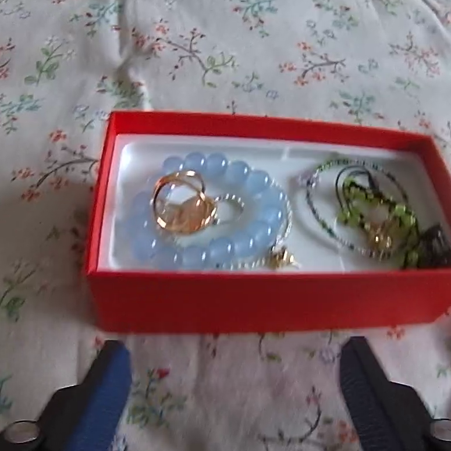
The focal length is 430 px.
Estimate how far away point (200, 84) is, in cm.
30.2
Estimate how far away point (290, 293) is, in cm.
17.2
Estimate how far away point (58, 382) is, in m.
0.169
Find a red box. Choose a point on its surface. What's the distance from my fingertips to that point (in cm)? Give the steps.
Where the fingertips would meet: at (238, 339), depth ≈ 13.1 cm
Red box: at (130, 301), depth ≈ 16.7 cm
Ahead = object depth - fingertip depth = 16.7 - 13.1 = 3.6 cm
Right of the fingertips ≈ -4.4 cm
Down from the fingertips ≈ -0.5 cm
Straight-line distance = sqrt(ahead^2 + right^2 + down^2) = sqrt(3.6^2 + (-4.4)^2 + (-0.5)^2) = 5.7 cm
